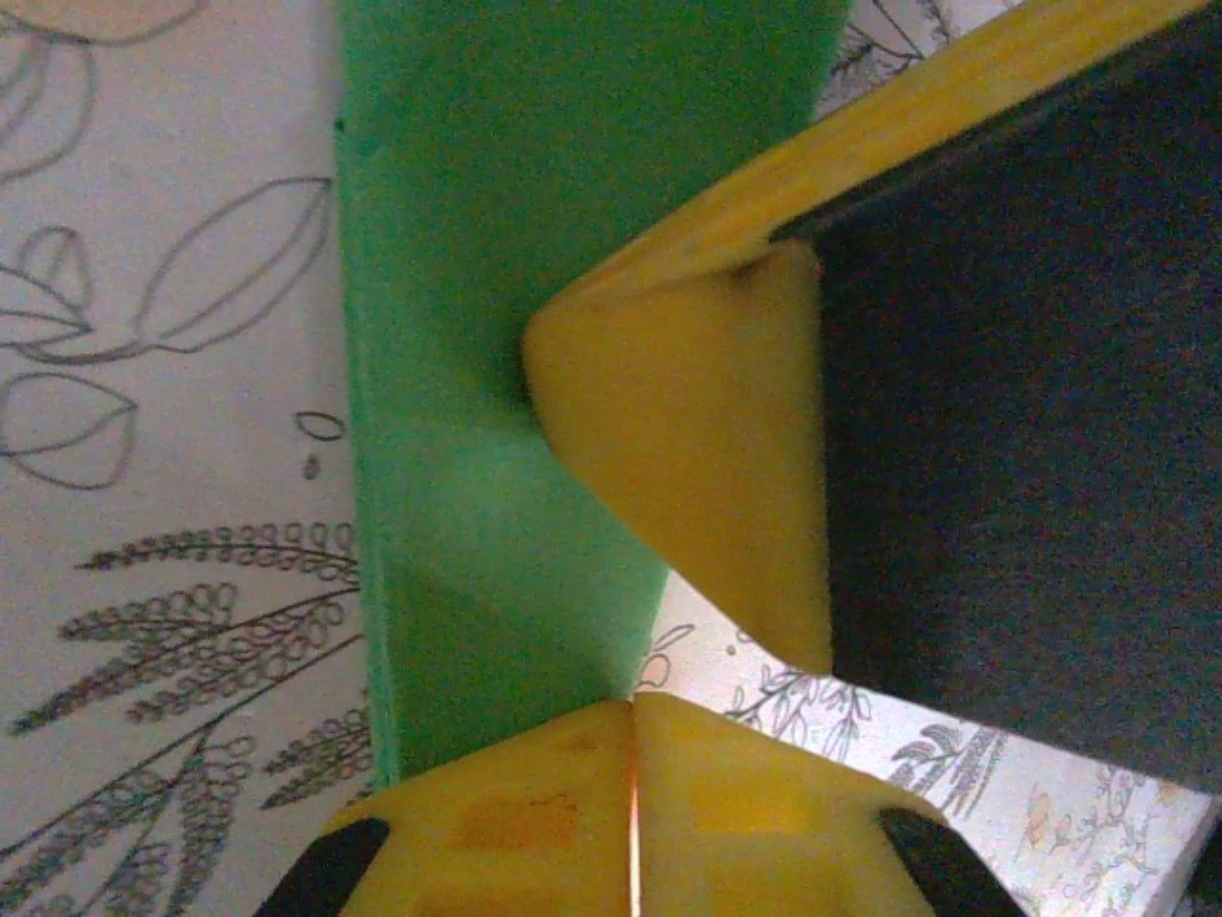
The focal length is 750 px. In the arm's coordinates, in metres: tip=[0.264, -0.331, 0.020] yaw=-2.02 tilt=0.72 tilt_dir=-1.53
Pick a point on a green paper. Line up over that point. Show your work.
Green paper: pixel (516, 138)
Spot straight below the gripper: (616, 722)
Gap right in the picture ≈ -0.013 m
Gap up in the picture ≈ 0.069 m
Picture right, in the arm's axes = (cos(yaw), sin(yaw)) = (cos(-2.02), sin(-2.02)) = (-0.434, -0.901)
Picture up, in the arm's axes = (-sin(yaw), cos(yaw)) = (0.901, -0.434)
Move = gap right * picture right + gap up * picture up = -0.013 * (-0.434, -0.901) + 0.069 * (0.901, -0.434) = (0.068, -0.018) m
New position = tip + move = (0.264, -0.331) + (0.068, -0.018) = (0.332, -0.349) m
Length of the move = sqrt(0.068^2 + (-0.018)^2) = 0.070 m
Lined up to begin with (within 0.02 m)? 0.070 >= 0.02, so no
